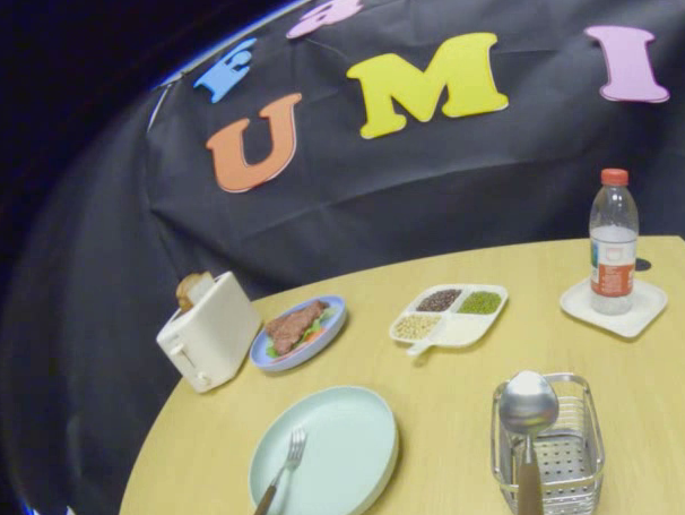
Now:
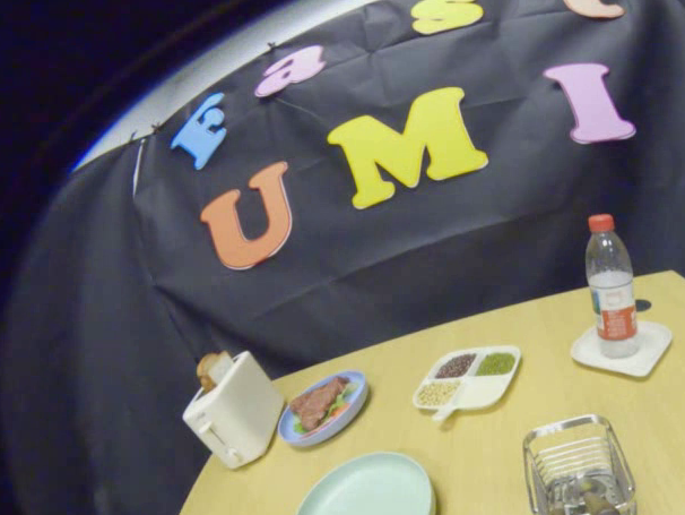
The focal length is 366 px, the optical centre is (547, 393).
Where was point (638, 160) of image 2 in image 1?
[665, 126]
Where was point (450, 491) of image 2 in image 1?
[414, 434]
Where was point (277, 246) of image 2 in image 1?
[277, 170]
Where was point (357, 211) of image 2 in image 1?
[364, 140]
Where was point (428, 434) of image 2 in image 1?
[401, 368]
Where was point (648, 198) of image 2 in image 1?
[668, 163]
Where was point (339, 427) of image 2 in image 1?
[312, 353]
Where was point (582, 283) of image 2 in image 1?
[584, 234]
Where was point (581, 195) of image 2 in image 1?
[599, 149]
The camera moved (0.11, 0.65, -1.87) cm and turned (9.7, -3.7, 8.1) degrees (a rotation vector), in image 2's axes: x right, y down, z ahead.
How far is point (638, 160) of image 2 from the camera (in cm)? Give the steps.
Same point in image 1: (665, 126)
Lens distortion: too large to triangulate
Depth ≈ 71.4 cm
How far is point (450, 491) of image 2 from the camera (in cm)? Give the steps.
Same point in image 1: (414, 434)
Lens distortion: too large to triangulate
Depth ≈ 39.1 cm
